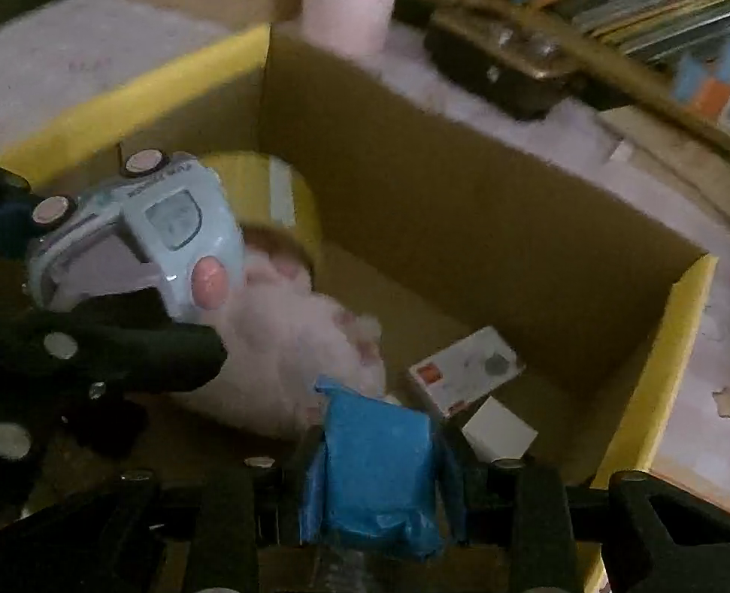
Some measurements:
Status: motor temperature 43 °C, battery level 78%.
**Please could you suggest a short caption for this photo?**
Gripper with blue packet above a cardboard box

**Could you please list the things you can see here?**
I can see an open cardboard box with yellow edges, a pale toy car, a soft-looking pink item, a yellow rounded object, a blue wrapped packet, two small white boxes and black gripper parts.

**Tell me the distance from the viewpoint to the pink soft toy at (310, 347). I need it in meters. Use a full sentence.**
Measured from the camera, the pink soft toy at (310, 347) is 0.207 m away.

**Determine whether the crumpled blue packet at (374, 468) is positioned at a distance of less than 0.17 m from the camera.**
Yes.

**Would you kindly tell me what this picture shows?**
It shows black gripper parts holding a blue wrapped packet over an open cardboard box that has a pink item and small white boxes inside, with a pale toy car at the left.

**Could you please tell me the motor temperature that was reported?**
43 °C

